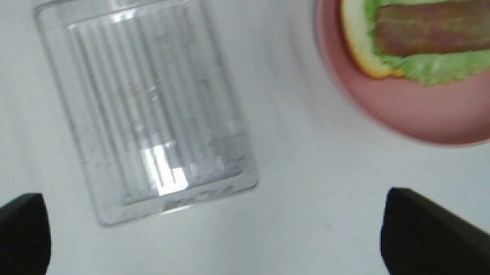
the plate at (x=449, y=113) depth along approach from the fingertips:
9.8 inches.
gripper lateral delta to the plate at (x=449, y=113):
8.4 inches right.
